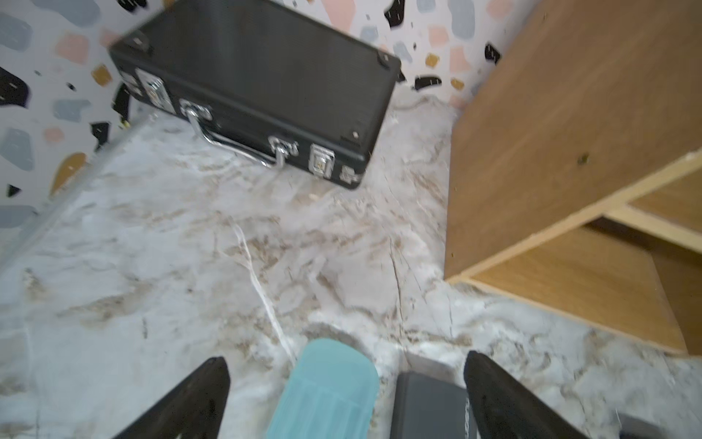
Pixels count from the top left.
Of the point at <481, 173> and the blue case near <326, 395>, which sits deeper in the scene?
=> point at <481, 173>
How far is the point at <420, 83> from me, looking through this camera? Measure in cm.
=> 43.9
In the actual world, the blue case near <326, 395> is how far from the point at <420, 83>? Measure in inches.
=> 18.3
